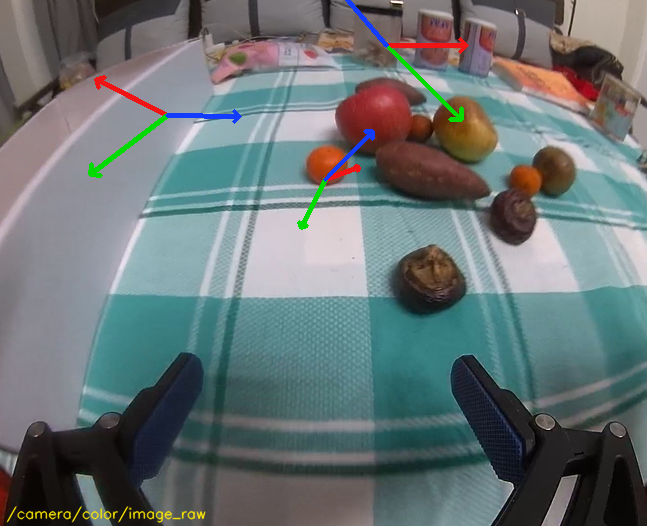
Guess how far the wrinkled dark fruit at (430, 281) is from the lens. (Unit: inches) 6 in
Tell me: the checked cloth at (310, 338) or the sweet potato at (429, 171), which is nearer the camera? the checked cloth
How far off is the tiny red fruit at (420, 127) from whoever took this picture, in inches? 10 in
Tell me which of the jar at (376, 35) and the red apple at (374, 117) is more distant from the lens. the jar
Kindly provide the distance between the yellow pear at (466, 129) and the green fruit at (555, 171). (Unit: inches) 4 in
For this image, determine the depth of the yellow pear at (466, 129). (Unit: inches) 9 in
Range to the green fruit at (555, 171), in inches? 8 in
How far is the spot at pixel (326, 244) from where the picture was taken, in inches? 8 in
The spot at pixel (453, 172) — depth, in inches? 8 in
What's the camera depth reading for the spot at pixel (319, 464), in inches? 5 in
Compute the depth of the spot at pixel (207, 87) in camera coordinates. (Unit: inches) 14 in
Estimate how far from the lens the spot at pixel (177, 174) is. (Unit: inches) 10 in
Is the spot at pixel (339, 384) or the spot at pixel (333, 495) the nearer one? the spot at pixel (333, 495)
